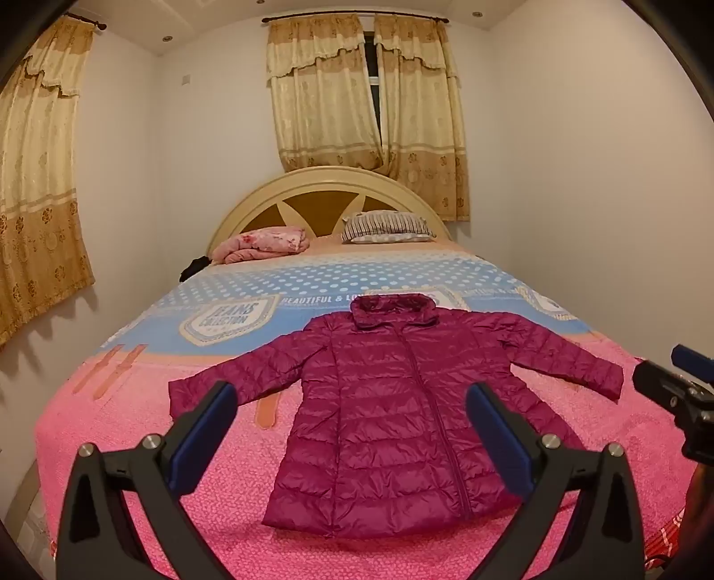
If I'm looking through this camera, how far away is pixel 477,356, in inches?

20.0

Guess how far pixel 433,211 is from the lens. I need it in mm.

1961

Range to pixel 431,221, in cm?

197.8

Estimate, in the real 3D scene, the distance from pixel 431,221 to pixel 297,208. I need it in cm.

102.7

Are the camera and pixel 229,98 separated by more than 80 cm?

yep

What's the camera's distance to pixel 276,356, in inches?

22.2

